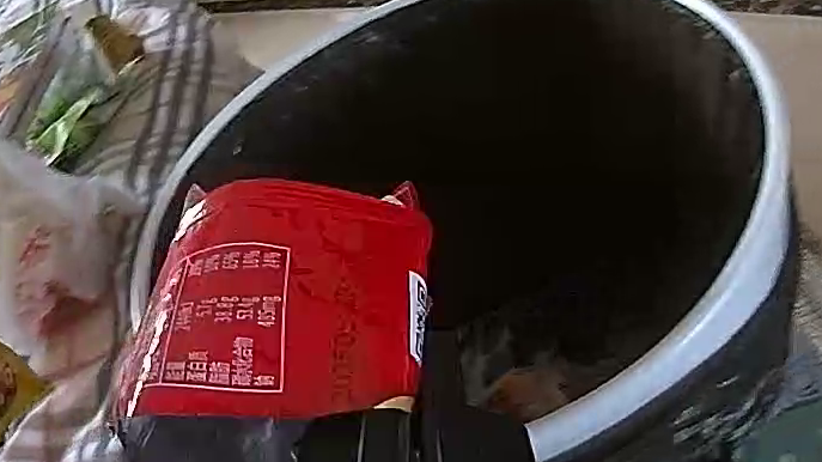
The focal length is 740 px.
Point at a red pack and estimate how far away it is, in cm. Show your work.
Position in the image: (290, 291)
Endpoints: (151, 299), (426, 299)
Size in the image = 426 - 151 = 275 px
Real size: about 4.5 cm
Distance from the camera = focal length * real size / size in the image = 740 * 4.5 / 275 = 12.1 cm
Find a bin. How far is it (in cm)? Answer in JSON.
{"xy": [589, 134], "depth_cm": 29.1}
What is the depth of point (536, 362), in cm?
30.7
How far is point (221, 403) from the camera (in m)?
0.100
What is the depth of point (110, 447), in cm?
20.0
